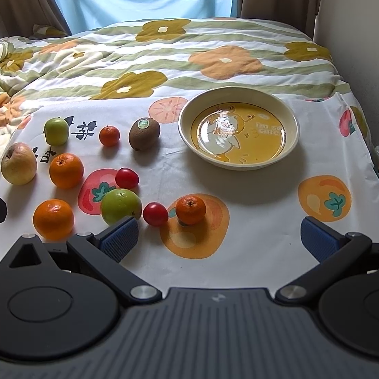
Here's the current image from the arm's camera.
How wide is the kiwi near (144,133), for grasping purposes? Tell me briefly.
About 52 mm.
Do you think the bed near (180,47) or the yellow dish near (292,129) is closer to the camera? Tell me briefly.
The yellow dish is closer to the camera.
